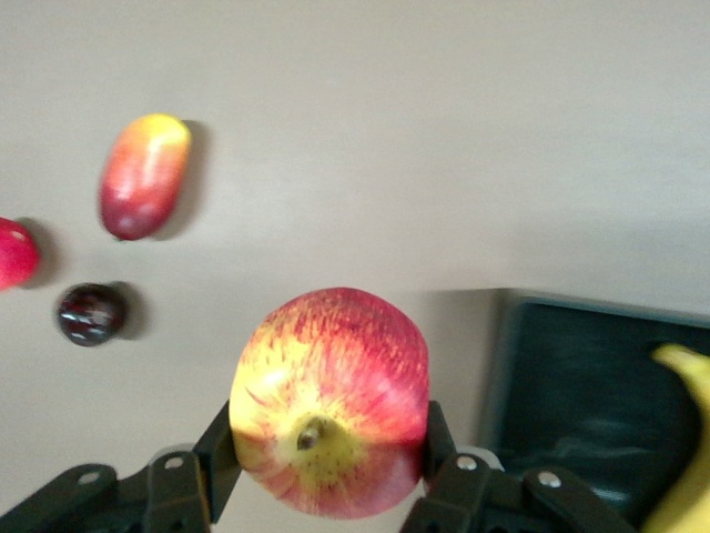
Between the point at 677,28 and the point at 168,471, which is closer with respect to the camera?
the point at 168,471

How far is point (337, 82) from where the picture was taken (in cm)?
38.2

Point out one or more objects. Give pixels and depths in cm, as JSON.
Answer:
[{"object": "apple", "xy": [331, 402], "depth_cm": 12.0}]

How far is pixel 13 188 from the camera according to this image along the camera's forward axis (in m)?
0.44

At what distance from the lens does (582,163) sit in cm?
36.1

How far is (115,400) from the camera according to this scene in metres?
0.46

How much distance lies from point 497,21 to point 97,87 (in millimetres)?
377

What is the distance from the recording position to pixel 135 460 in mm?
465

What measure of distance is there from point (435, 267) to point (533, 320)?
0.10 meters

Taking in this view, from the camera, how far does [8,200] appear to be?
17.51 inches

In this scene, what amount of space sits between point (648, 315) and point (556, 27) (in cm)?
25.4

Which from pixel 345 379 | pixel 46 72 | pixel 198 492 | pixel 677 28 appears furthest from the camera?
pixel 46 72

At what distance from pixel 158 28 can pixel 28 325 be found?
339 millimetres

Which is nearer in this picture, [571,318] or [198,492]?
[198,492]

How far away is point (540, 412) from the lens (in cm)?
39.0

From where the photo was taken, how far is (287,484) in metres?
0.13

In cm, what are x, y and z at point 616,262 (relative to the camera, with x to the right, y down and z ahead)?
(22.1, -0.7, 36.7)

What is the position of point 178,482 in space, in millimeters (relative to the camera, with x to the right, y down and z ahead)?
(-44, 51, 104)
